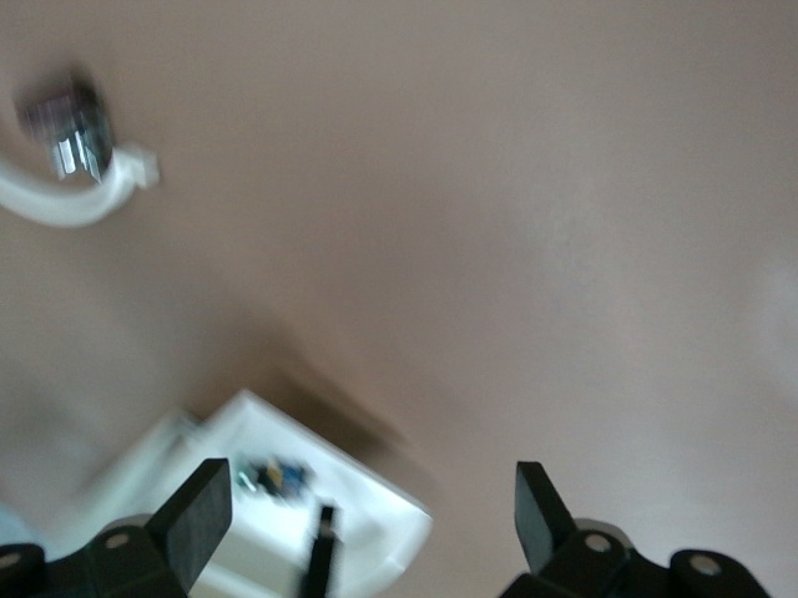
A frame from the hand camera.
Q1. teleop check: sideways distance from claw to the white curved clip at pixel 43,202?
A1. Left by 31.9 centimeters.

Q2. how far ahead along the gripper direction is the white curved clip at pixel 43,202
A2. Approx. 28.6 centimeters.

